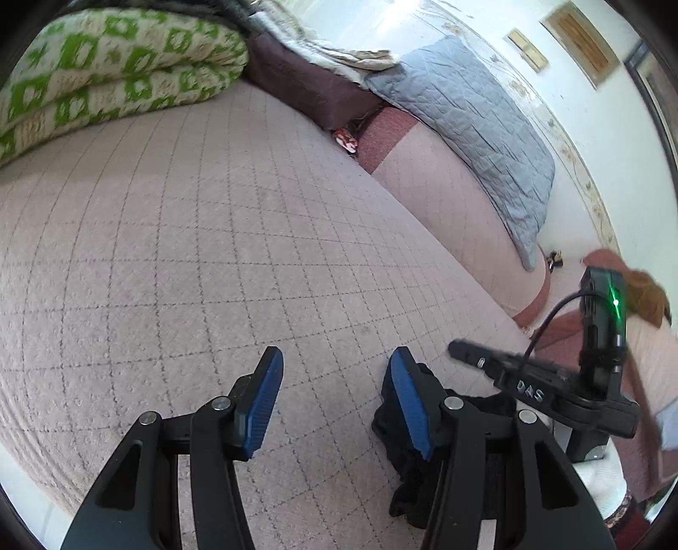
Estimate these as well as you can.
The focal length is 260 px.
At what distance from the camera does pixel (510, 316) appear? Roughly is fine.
0.71 m
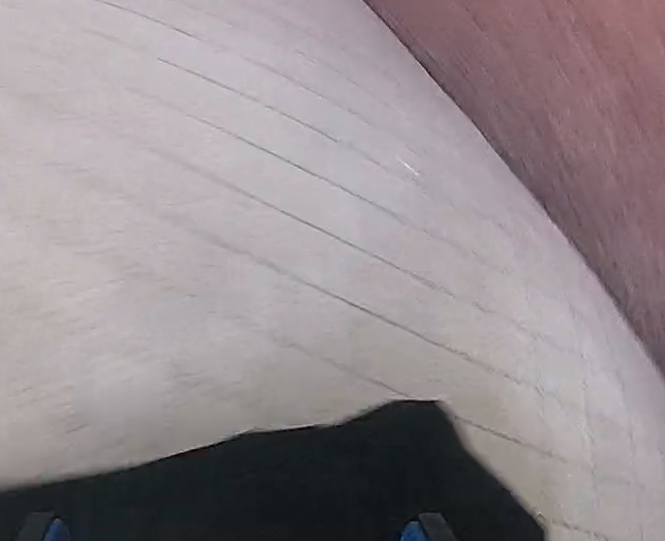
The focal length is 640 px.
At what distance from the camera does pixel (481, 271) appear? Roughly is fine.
0.36 m
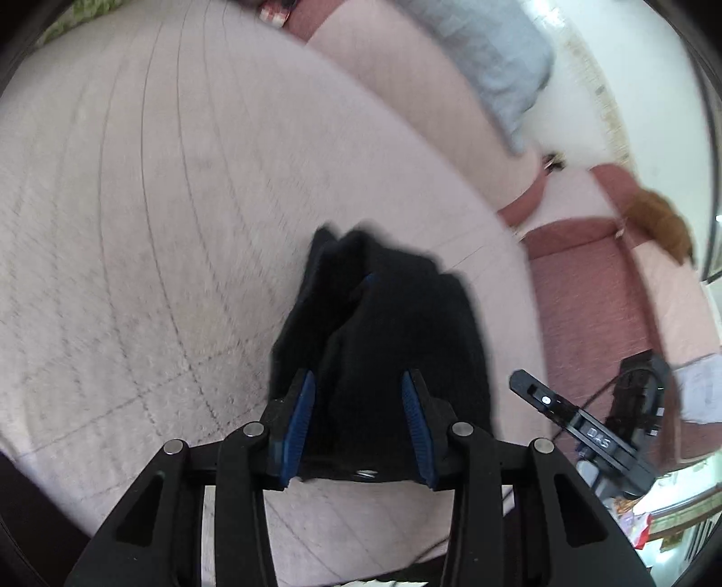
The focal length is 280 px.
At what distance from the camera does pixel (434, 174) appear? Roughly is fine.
0.45 m
